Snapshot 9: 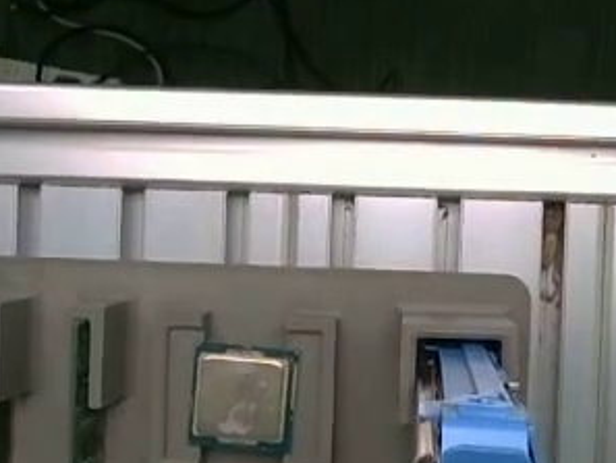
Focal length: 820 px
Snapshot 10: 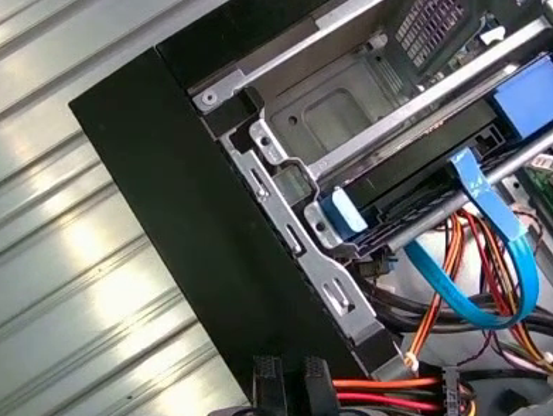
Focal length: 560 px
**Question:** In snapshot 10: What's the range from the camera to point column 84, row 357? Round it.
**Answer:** Approximately 35 centimetres.

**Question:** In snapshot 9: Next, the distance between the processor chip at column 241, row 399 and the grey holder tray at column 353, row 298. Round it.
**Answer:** Approximately 5 centimetres.

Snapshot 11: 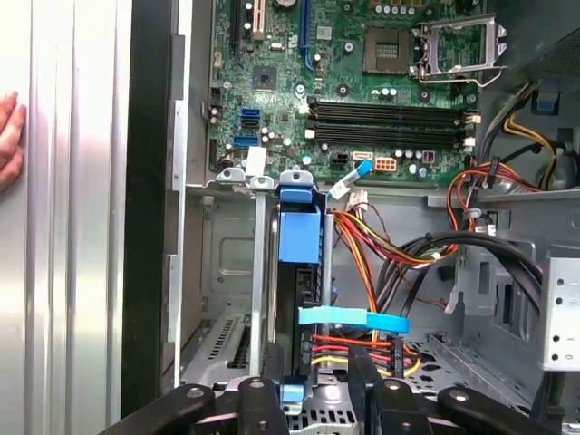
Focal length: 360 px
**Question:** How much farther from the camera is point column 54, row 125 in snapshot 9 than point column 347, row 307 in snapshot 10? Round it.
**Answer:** 14 centimetres.

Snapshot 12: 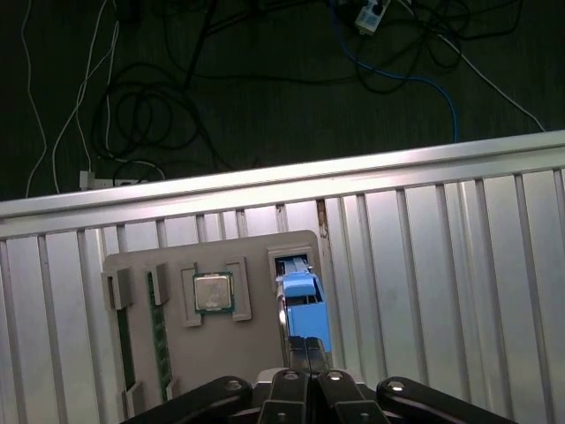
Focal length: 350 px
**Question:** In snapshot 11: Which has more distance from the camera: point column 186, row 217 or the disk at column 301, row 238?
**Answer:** Point column 186, row 217.

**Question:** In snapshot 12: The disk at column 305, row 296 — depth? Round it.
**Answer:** Approximately 19 centimetres.

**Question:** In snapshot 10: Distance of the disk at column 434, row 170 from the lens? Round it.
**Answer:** Approximately 21 centimetres.

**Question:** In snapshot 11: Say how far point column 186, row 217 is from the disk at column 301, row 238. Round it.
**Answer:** Approximately 13 centimetres.

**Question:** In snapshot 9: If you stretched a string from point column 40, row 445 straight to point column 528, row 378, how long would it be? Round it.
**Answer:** Approximately 18 centimetres.

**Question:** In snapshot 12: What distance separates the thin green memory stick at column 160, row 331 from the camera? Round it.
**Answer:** Approximately 32 centimetres.

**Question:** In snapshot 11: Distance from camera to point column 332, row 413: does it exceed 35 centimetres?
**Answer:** No.

